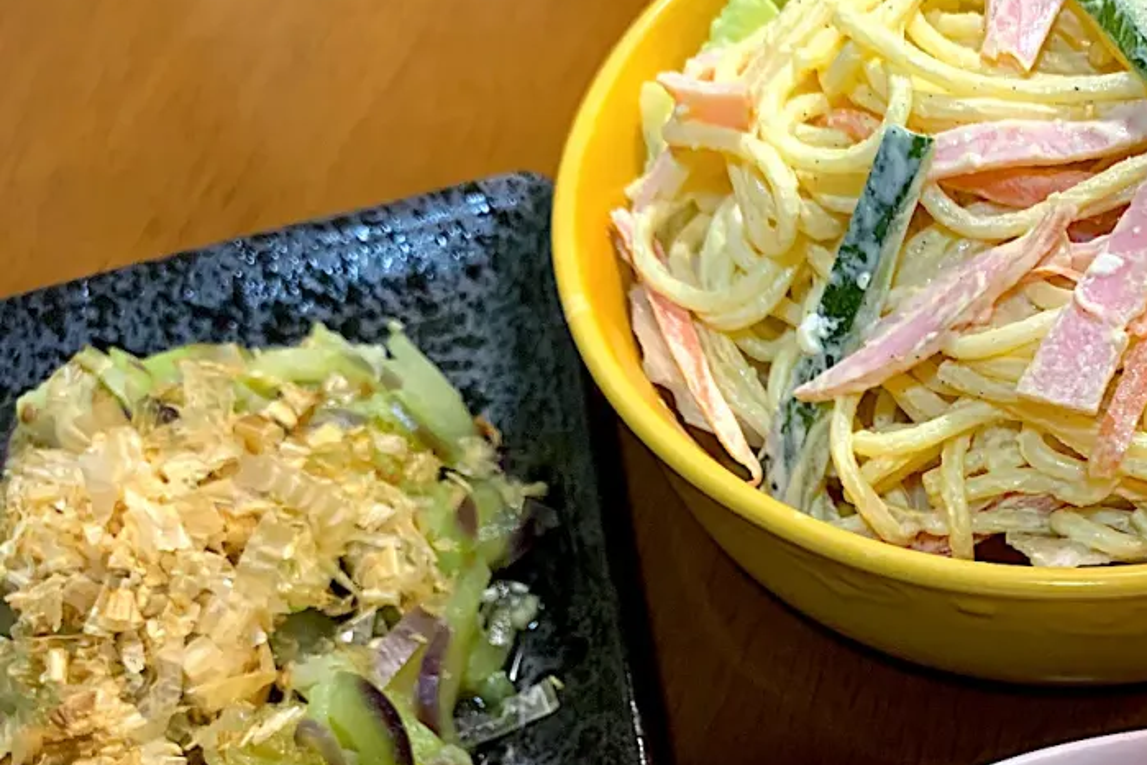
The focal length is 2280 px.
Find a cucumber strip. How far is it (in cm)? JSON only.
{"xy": [845, 311], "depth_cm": 30.4}
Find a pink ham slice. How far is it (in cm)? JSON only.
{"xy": [1137, 242], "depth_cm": 29.4}
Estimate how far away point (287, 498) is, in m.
0.336
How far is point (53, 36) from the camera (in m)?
0.439
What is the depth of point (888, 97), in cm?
31.3
